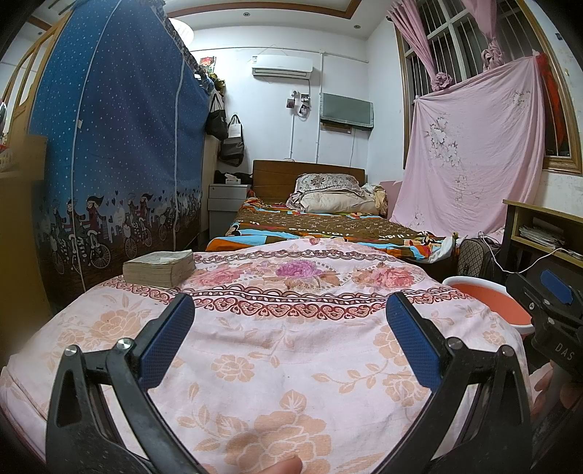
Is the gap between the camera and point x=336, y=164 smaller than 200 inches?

yes

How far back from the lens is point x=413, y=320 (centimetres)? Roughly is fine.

8

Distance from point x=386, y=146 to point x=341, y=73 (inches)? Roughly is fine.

51

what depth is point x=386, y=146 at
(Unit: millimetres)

2279

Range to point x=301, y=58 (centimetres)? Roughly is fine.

228

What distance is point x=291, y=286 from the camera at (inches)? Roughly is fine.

12

